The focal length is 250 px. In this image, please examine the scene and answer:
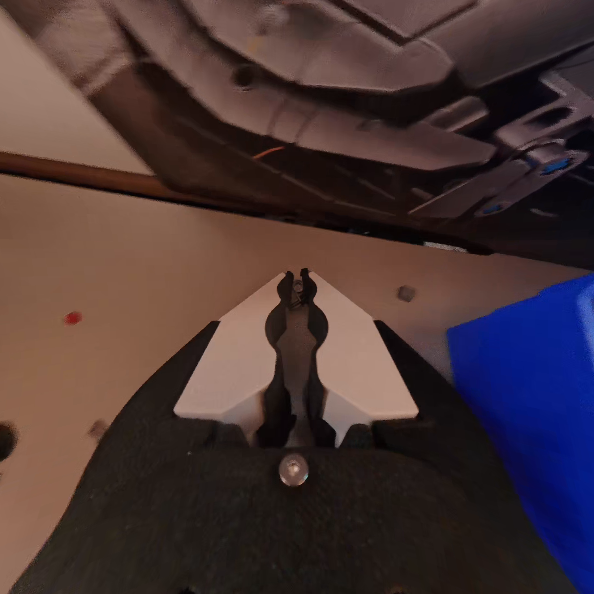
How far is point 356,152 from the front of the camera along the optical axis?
0.110m

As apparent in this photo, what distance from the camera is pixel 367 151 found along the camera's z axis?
10.8 centimetres

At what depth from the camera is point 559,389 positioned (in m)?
0.077

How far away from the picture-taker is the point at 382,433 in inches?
2.35

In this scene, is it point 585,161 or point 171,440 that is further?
point 585,161

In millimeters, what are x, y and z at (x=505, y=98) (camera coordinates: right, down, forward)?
(63, -60, 75)

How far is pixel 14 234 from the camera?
0.625 feet

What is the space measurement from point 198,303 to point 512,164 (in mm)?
178

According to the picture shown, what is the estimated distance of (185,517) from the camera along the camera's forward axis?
0.043 metres

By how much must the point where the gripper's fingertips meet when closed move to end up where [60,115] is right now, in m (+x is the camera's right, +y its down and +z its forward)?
(-0.201, -0.139, 0.059)

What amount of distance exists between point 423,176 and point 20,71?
1.171 feet

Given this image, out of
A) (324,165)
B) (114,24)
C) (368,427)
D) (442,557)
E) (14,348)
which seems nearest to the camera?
(442,557)

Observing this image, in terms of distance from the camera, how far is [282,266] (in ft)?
0.568

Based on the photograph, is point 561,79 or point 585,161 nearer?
point 561,79

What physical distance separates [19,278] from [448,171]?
0.282 meters

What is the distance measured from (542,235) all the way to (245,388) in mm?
172

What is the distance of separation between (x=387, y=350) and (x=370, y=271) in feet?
0.313

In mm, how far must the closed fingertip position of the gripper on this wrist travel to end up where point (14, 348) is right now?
203

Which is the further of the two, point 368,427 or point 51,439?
point 51,439

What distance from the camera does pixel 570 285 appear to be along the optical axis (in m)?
0.073

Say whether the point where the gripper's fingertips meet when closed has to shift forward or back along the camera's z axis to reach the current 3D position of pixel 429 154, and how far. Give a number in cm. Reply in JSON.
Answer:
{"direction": "back", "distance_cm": 5.1}

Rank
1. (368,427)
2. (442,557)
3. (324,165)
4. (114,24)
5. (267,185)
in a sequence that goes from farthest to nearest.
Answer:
1. (267,185)
2. (324,165)
3. (114,24)
4. (368,427)
5. (442,557)

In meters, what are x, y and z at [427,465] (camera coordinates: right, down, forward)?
(0.028, 0.036, 0.054)

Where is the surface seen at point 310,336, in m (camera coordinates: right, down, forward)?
(0.009, 0.026, 0.162)

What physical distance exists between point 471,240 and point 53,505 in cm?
30.4

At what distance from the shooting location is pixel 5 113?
0.705 feet

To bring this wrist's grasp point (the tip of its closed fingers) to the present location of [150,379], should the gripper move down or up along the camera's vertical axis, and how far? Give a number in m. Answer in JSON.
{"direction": "down", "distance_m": 0.039}
